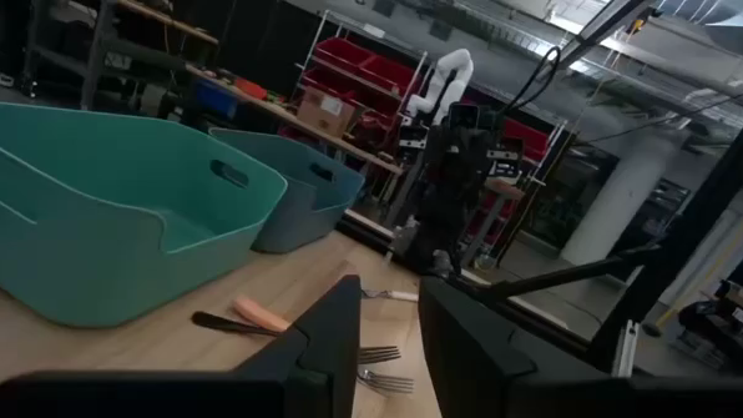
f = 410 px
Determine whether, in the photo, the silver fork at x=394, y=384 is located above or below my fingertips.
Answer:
below
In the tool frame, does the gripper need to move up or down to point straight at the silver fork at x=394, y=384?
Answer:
down
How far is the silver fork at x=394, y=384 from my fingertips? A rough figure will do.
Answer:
35 cm
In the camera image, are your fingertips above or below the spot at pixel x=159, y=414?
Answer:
above
